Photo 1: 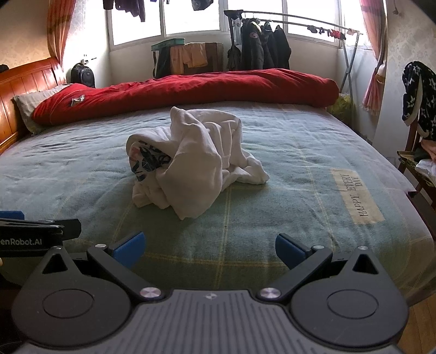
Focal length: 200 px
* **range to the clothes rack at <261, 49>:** 133.6 centimetres
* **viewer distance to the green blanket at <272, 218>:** 28.7 centimetres
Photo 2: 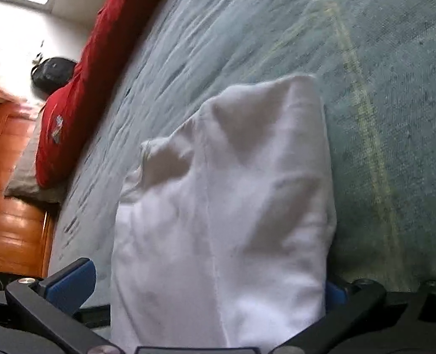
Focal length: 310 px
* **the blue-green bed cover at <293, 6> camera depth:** 19.5 centimetres
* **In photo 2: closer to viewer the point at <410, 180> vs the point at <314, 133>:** The point at <410, 180>
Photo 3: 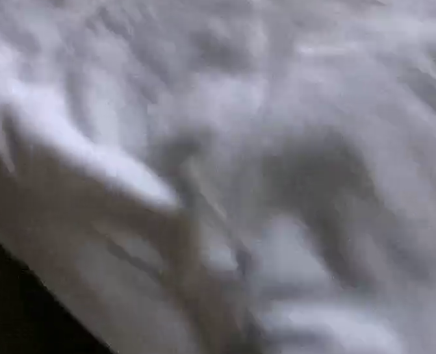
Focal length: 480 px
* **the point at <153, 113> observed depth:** 19.3 centimetres
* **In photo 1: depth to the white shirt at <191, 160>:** 23.2 centimetres
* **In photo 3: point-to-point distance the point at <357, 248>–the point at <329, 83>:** 5.6 centimetres
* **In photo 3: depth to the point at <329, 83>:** 16.1 centimetres
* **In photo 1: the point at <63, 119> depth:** 88.8 centimetres
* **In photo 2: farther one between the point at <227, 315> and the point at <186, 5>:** The point at <186, 5>
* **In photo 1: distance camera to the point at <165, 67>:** 174.6 centimetres
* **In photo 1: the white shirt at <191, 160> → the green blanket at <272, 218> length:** 14.7 centimetres
